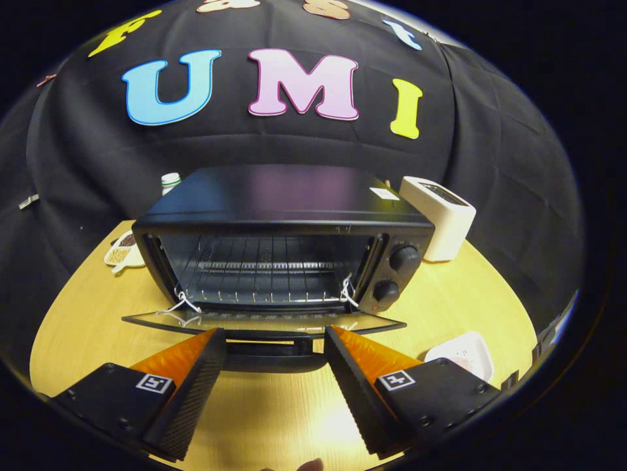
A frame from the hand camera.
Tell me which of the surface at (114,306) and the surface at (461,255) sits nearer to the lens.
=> The surface at (114,306)
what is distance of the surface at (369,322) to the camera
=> About 11.9 inches
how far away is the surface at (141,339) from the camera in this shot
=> About 8.4 inches
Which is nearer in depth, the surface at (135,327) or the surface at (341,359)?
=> The surface at (341,359)
